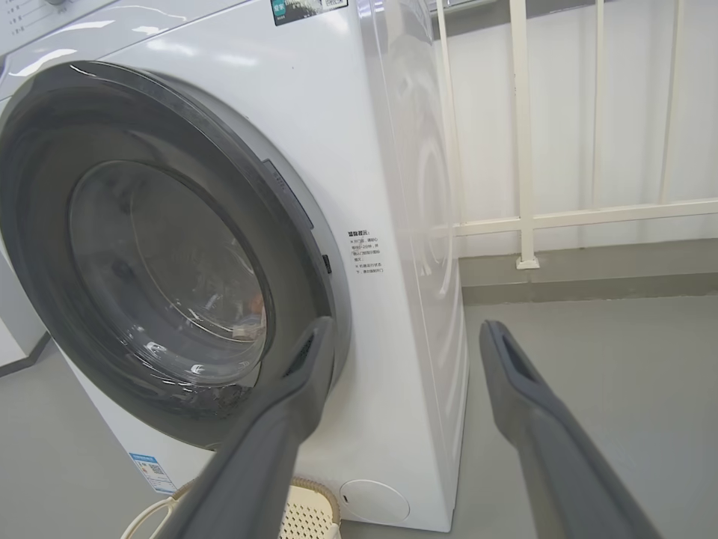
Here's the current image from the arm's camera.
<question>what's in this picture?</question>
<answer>a robot gripper's two grey fingers reach toward a front-loading washing machine, with a basket below it and a railing along the wall to the right.</answer>
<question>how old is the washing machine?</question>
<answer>can't tell its age from the photo.</answer>
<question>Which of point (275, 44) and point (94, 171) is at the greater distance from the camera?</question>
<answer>point (94, 171)</answer>
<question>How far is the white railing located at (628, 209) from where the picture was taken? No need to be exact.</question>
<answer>around 0.93 meters</answer>
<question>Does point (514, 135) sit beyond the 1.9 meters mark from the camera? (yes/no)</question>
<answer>no</answer>
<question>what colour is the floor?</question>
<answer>it's grey</answer>
